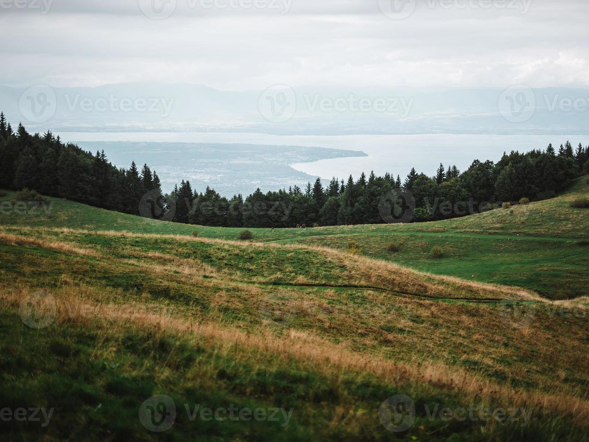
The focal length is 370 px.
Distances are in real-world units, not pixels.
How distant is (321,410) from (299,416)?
1.47ft

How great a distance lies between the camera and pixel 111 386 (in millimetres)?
6703

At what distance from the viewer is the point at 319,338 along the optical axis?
13.0 meters

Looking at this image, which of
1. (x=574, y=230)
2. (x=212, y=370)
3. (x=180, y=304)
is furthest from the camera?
(x=574, y=230)

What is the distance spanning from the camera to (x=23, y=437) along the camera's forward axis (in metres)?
5.34

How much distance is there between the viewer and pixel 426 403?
7.46 meters

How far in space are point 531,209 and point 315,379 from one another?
73.5 meters

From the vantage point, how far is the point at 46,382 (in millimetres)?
6530

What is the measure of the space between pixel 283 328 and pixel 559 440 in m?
8.97

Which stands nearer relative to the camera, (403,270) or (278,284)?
(278,284)

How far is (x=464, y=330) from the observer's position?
18.3 meters

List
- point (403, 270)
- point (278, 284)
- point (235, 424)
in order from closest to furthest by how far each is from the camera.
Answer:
point (235, 424) → point (278, 284) → point (403, 270)

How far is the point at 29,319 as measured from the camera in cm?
906

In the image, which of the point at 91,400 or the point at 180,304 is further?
the point at 180,304

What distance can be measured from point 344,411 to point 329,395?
60 centimetres

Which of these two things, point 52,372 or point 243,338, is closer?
point 52,372

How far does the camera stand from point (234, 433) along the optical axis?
5842 millimetres

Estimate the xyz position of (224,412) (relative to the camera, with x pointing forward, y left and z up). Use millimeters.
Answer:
(6269, 1165, -3202)

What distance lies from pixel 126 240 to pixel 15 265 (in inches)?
461

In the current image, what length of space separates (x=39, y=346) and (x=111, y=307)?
356 cm

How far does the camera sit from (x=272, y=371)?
25.4 feet

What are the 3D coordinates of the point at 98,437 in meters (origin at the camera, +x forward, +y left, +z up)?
(5.50, 2.83, -3.14)

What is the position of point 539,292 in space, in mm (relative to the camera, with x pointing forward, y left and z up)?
(35092, -23756, -6939)
